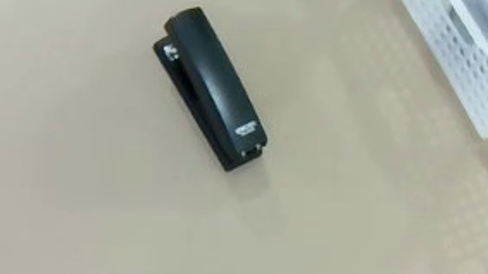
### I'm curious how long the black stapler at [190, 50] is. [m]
It's about 0.117 m long.

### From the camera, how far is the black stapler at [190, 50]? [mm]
I'd say 436 mm.

